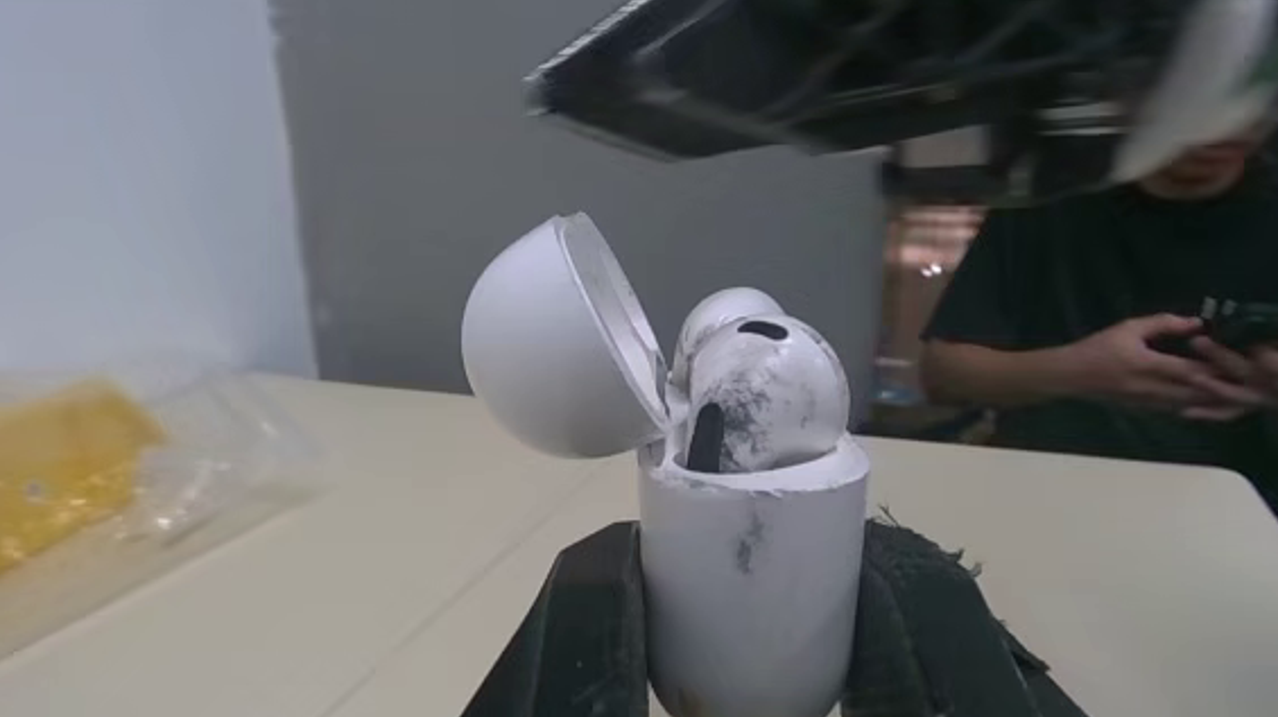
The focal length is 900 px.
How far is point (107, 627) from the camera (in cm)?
41.3
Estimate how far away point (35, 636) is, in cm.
40.7
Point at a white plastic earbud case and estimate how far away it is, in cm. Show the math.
Pixel: (747, 555)
Edge pixels: (558, 218), (841, 689)
Size in the image = sqrt((841 - 558)^2 + (689 - 218)^2) = 549 px
Physical size: about 4.9 cm
Distance = focal length * physical size / size in the image = 900 * 4.9 / 549 = 8.0 cm
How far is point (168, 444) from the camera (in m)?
0.556
